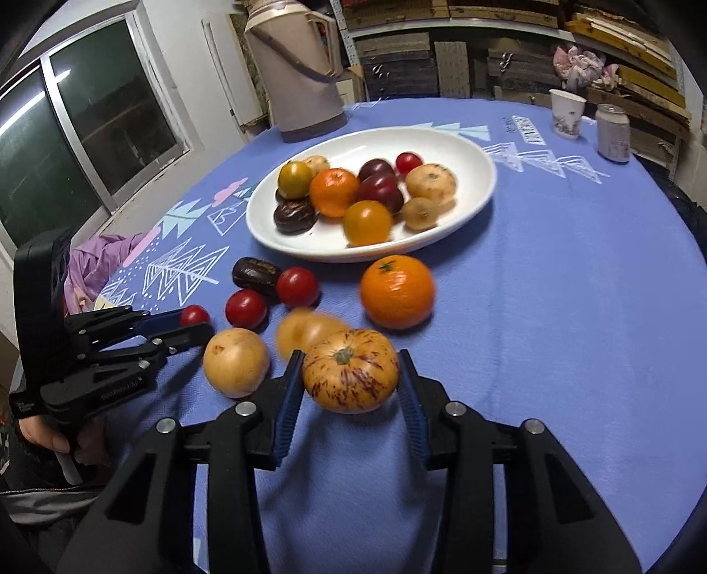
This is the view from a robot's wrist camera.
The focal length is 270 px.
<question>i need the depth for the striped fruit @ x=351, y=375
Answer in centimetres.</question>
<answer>9.9 cm</answer>
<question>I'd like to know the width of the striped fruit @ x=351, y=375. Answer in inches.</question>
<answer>1.6 in</answer>
